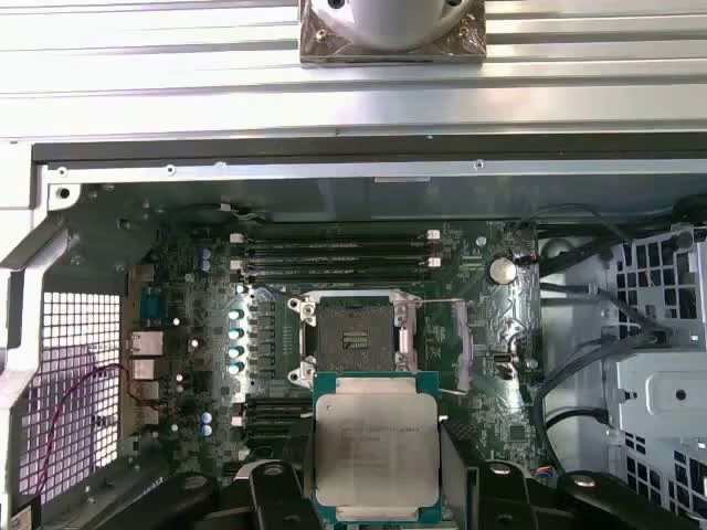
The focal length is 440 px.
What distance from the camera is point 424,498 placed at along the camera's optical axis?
15.0cm

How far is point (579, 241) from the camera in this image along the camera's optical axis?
355mm

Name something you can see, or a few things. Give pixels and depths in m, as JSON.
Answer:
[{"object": "cpu", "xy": [376, 447], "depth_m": 0.152}, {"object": "silver metal bracket", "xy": [303, 310], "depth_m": 0.335}]

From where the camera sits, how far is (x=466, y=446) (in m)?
0.13

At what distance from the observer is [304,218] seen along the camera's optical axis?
34.1cm

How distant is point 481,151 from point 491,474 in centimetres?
13.5

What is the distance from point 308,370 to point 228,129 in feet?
0.69

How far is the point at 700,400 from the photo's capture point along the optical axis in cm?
24.9

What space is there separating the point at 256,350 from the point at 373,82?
0.799ft

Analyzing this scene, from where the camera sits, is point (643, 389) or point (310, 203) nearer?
point (643, 389)

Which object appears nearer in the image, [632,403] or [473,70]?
[632,403]

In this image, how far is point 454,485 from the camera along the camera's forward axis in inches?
5.00

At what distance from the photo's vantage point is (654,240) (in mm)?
297

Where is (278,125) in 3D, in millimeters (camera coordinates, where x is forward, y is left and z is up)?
(368, 60, 122)

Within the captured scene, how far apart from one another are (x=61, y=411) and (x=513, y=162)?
0.887ft

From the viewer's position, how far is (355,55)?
0.37m

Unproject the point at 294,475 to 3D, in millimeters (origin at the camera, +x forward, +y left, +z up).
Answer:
(110, 14, -52)

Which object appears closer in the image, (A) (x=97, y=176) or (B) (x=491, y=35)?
(A) (x=97, y=176)
